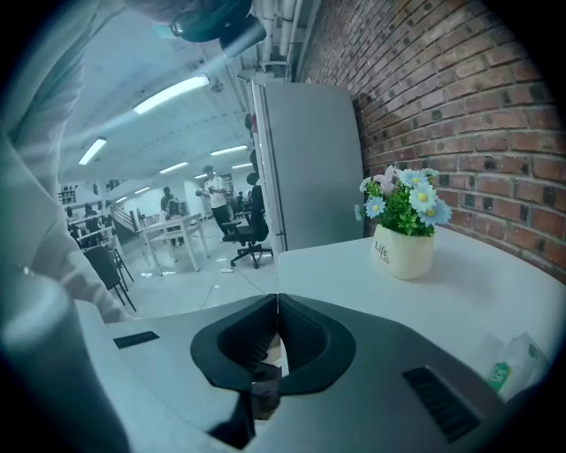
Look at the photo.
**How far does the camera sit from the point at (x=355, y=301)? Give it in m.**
0.170

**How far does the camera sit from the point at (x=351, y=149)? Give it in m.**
0.621

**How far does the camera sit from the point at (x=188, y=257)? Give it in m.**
2.128

